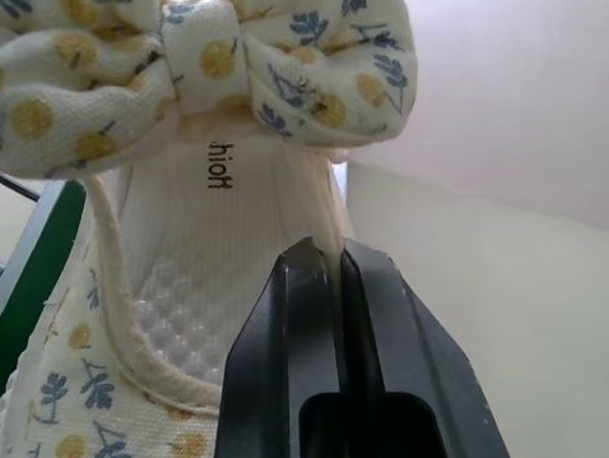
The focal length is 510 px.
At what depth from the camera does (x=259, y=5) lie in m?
0.08

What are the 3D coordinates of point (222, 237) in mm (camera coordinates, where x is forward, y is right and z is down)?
(120, -20, 2)

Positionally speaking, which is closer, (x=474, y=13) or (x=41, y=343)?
(x=41, y=343)

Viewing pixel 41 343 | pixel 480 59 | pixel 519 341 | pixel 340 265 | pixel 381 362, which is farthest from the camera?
pixel 480 59

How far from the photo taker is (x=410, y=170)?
0.787 feet

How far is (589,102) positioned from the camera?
0.28 meters

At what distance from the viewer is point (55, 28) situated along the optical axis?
2.83 inches

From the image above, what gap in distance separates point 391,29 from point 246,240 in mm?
59

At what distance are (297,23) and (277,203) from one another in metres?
0.05

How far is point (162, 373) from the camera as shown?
0.10 meters

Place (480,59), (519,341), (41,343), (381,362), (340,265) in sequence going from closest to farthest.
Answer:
(381,362) < (340,265) < (41,343) < (519,341) < (480,59)

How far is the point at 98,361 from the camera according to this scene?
10.5 cm

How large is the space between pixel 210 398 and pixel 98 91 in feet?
0.20

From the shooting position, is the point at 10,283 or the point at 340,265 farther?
the point at 10,283

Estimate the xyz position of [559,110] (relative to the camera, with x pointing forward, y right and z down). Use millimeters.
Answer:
(273, 137, -64)

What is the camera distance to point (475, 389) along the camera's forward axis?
0.06 metres

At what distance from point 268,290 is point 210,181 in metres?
0.05

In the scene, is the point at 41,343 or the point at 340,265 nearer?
the point at 340,265

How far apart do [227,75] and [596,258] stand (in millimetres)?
196

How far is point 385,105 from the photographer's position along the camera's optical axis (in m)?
0.08

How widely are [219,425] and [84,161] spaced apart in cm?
4.1

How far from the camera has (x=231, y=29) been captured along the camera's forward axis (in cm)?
7.8

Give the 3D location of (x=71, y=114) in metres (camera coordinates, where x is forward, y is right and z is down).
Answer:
(0.068, -0.032, -0.016)
